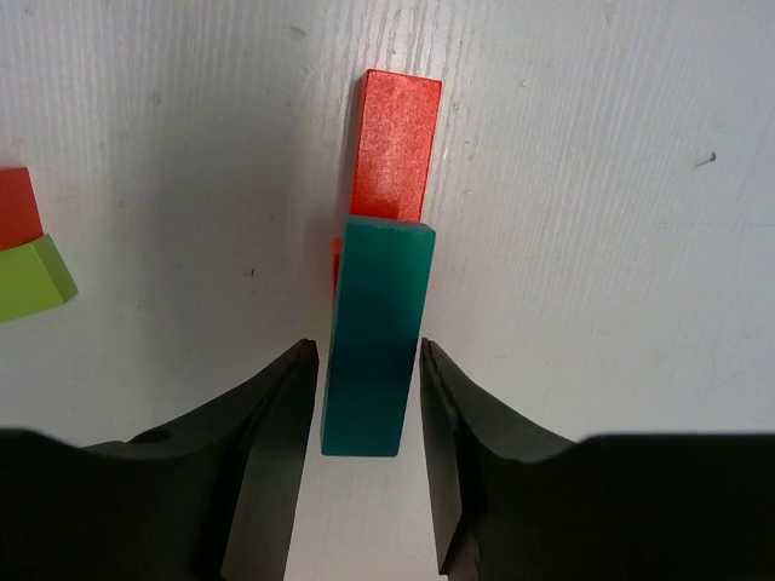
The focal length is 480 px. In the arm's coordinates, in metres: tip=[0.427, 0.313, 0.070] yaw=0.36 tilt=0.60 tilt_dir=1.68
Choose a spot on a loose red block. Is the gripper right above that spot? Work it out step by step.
Loose red block: pixel (18, 203)
Spot straight below the gripper: (367, 350)
Error right in the image: about -0.115 m
Error up in the image: about 0.042 m
Image right, in the arm's axes = (cos(yaw), sin(yaw)) = (cos(0.36), sin(0.36)) = (0.936, 0.352)
Image up, in the arm's axes = (-sin(yaw), cos(yaw)) = (-0.352, 0.936)
Move = error right * image right + error up * image up = -0.115 * (0.936, 0.352) + 0.042 * (-0.352, 0.936) = (-0.122, -0.001) m
Goal = tip + move = (0.427, 0.313) + (-0.122, -0.001) = (0.305, 0.312) m
Length of the move = sqrt((-0.122)^2 + (-0.001)^2) = 0.122 m
Lined up (within 0.02 m)? 0.122 >= 0.02, so no
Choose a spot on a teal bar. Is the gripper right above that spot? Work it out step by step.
Teal bar: pixel (377, 333)
Spot straight below the gripper: (367, 350)
Error right in the image: about 0.001 m
Error up in the image: about 0.009 m
Image right, in the arm's axes = (cos(yaw), sin(yaw)) = (cos(0.36), sin(0.36)) = (0.936, 0.352)
Image up, in the arm's axes = (-sin(yaw), cos(yaw)) = (-0.352, 0.936)
Move = error right * image right + error up * image up = 0.001 * (0.936, 0.352) + 0.009 * (-0.352, 0.936) = (-0.002, 0.009) m
Goal = tip + move = (0.427, 0.313) + (-0.002, 0.009) = (0.425, 0.322) m
Length of the move = sqrt((-0.002)^2 + 0.009^2) = 0.009 m
Lined up (within 0.02 m)? 0.009 < 0.02, so yes
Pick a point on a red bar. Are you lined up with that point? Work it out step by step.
Red bar: pixel (396, 144)
Spot straight below the gripper: (367, 350)
Error right in the image: about 0.014 m
Error up in the image: about 0.062 m
Image right, in the arm's axes = (cos(yaw), sin(yaw)) = (cos(0.36), sin(0.36)) = (0.936, 0.352)
Image up, in the arm's axes = (-sin(yaw), cos(yaw)) = (-0.352, 0.936)
Move = error right * image right + error up * image up = 0.014 * (0.936, 0.352) + 0.062 * (-0.352, 0.936) = (-0.009, 0.063) m
Goal = tip + move = (0.427, 0.313) + (-0.009, 0.063) = (0.418, 0.376) m
Length of the move = sqrt((-0.009)^2 + 0.063^2) = 0.064 m
Lined up (within 0.02 m)? 0.064 >= 0.02, so no
